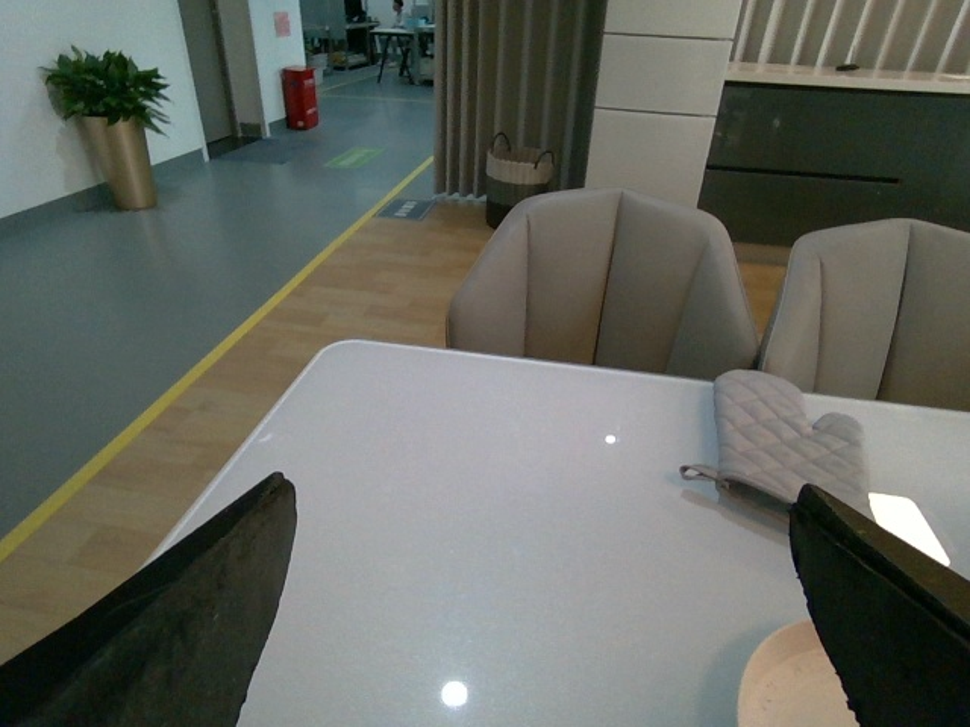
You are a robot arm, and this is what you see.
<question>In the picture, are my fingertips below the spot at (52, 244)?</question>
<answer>Yes.</answer>
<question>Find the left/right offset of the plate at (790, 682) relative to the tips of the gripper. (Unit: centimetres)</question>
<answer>21.0 cm right.</answer>
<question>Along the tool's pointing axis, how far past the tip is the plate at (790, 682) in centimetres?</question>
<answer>Still 18.1 cm.</answer>
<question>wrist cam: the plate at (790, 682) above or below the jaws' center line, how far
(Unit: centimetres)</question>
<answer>Move 33.6 cm down.</answer>
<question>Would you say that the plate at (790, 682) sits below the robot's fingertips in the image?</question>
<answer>Yes.</answer>
